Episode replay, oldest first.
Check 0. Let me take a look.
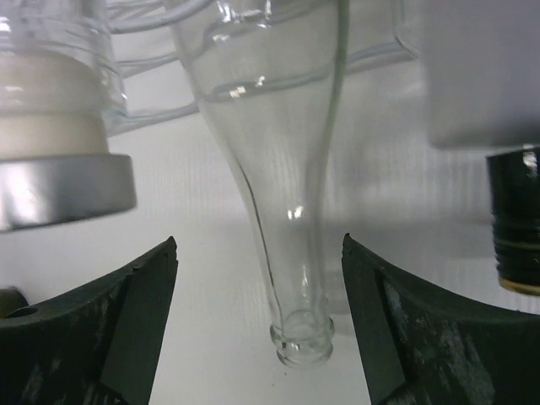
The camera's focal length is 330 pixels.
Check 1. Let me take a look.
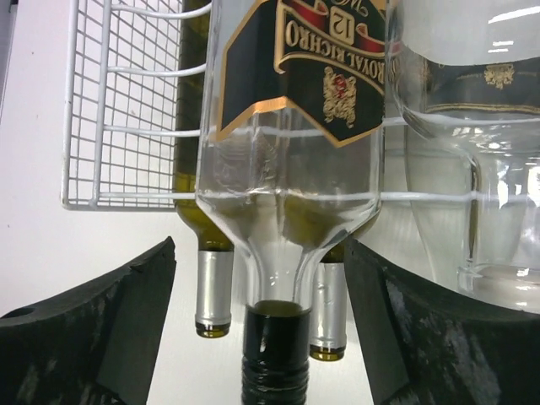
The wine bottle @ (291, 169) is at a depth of 118mm.
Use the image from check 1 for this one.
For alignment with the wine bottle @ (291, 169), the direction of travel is right.
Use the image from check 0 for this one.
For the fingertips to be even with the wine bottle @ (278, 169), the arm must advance 64mm.
